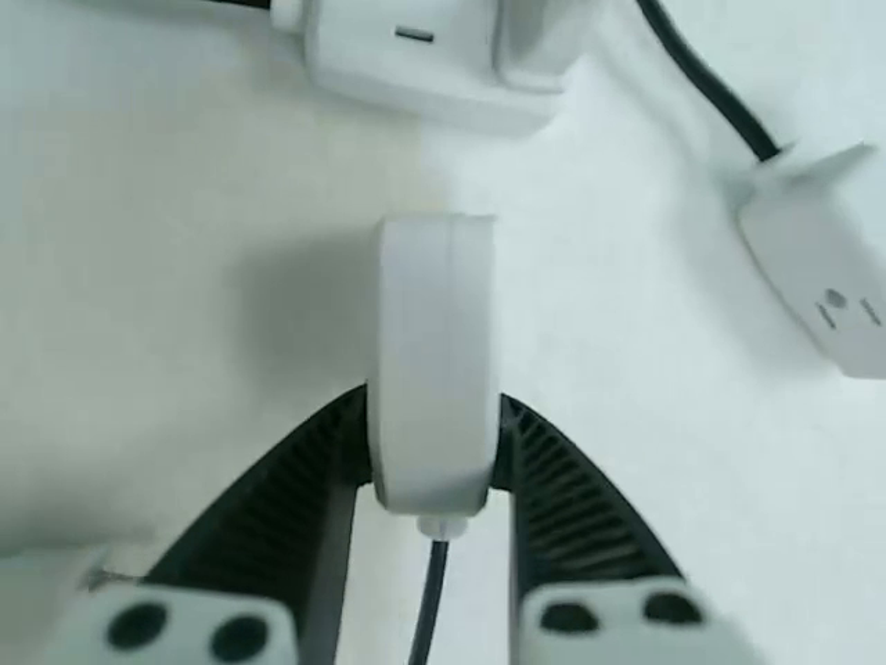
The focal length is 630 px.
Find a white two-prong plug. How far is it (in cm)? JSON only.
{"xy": [820, 255], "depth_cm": 13.5}
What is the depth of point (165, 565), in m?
0.084
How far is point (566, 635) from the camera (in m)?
0.072
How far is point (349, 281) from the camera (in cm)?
13.2
